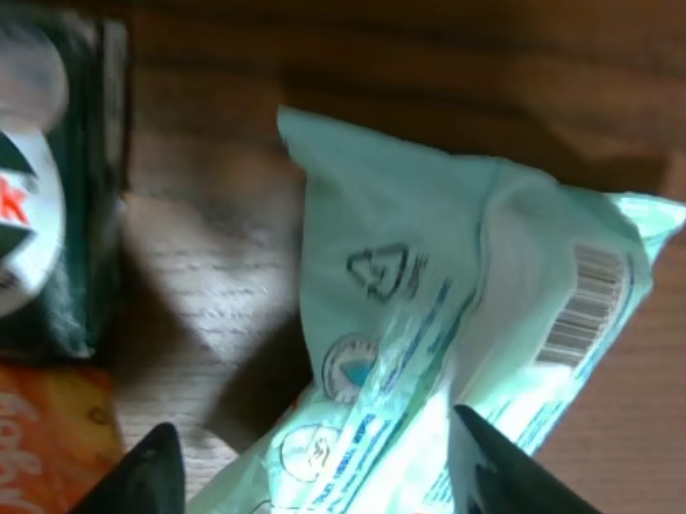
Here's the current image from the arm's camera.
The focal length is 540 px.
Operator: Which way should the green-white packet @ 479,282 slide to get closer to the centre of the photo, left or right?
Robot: left
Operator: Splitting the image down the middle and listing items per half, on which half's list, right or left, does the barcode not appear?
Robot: left
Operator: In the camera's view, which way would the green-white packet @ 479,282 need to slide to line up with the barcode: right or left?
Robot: right
